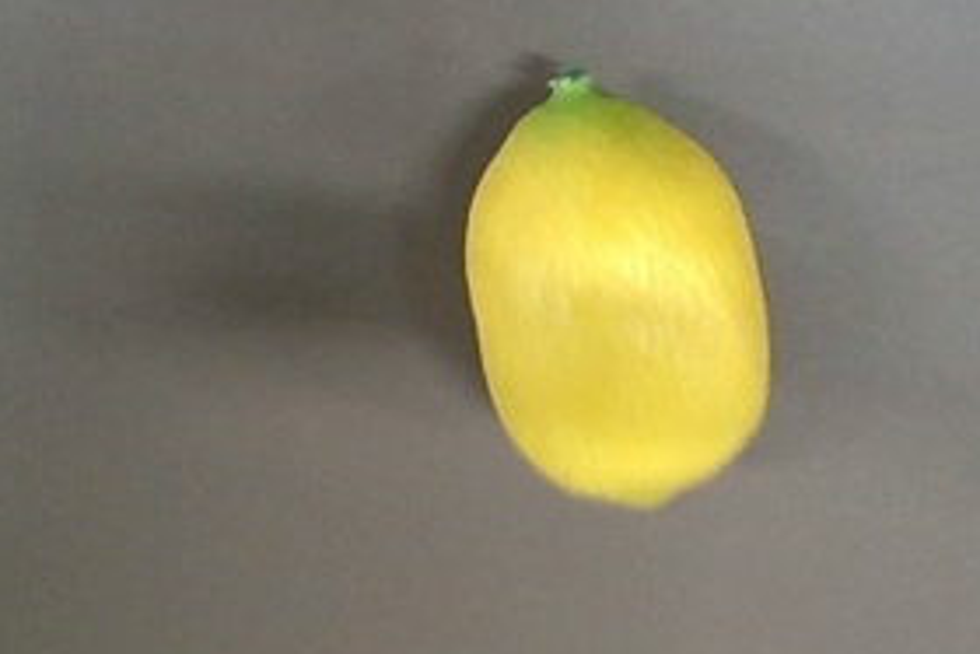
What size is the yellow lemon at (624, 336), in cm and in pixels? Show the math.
Actual span: about 9.4 cm
Edges: (574, 70), (656, 507)
Span in the image = sqrt((656 - 574)^2 + (507 - 70)^2) = 445 px
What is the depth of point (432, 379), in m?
0.328
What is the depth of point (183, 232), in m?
0.319
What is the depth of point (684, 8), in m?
0.300
